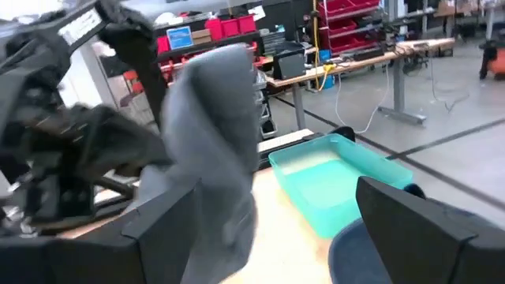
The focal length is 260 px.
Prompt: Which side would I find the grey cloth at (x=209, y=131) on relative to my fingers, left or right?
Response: left

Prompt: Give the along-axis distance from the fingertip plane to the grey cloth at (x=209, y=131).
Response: ~0.022 m

